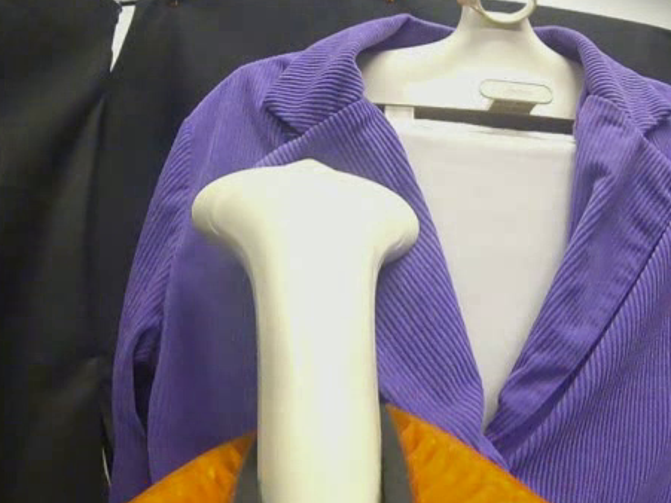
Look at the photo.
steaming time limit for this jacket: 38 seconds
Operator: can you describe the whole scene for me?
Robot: a purple ribbed jacket hangs open on a cream plastic hanger, with something white showing through the opening. dark fabric hangs behind it. in front, a white tool with a wide head sticks up between orange gripper fingers.
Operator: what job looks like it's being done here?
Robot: it looks like a hanging jacket is being steamed.
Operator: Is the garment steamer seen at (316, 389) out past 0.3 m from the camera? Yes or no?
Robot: no
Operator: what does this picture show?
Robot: a white t-shaped tool is held up in front of a purple corduroy jacket on a cream hanger.
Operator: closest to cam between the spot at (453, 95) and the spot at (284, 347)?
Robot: It looks like the spot at (284, 347) is nearer.
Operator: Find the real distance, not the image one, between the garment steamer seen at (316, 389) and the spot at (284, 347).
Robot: approx 0.018 m
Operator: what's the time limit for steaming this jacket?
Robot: 38 seconds
